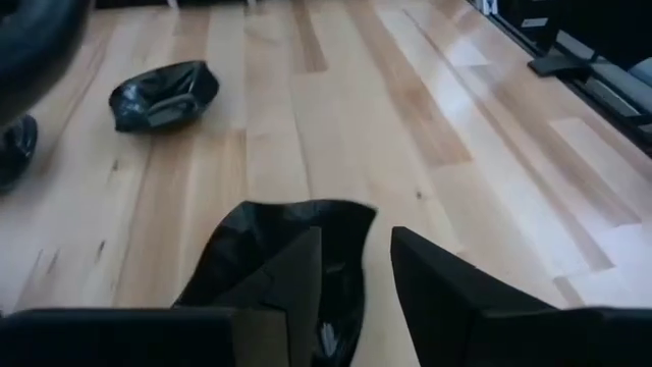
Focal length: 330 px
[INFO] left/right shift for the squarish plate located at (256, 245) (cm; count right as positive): -5.0
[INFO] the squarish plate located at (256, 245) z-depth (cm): 18.3
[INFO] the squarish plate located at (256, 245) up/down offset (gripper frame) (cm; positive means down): 3.7
